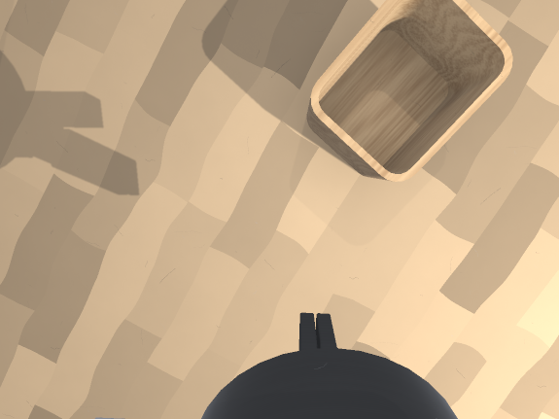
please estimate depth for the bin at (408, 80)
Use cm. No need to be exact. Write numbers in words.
Twenty centimetres.
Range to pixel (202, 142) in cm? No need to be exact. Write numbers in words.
Twenty-two centimetres.
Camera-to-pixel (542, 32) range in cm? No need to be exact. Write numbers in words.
Nineteen centimetres.
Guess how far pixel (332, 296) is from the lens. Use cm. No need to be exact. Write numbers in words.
Twenty-three centimetres.
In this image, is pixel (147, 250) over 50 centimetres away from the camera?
Nope.
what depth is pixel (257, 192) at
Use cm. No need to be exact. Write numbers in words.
Twenty-two centimetres.
